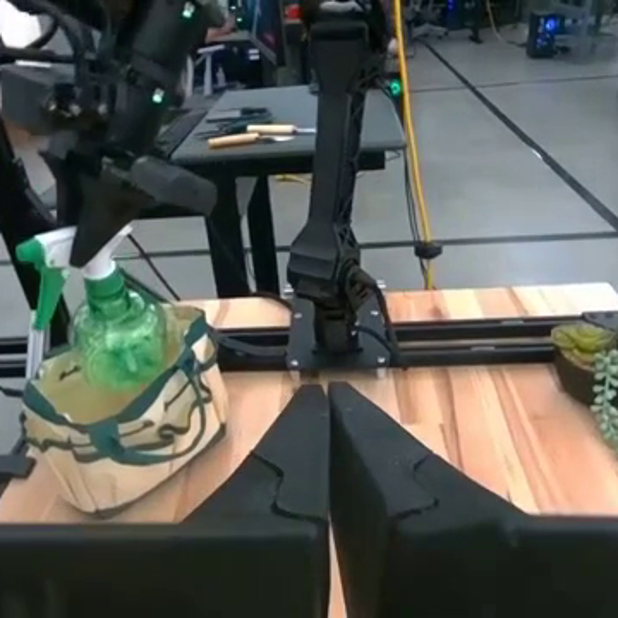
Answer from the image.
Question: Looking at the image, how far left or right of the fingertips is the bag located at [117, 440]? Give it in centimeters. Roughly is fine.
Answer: It comes to 14 cm left.

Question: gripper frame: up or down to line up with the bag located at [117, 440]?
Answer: You'd move down.

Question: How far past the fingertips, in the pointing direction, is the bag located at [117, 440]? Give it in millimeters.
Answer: 312 mm forward.

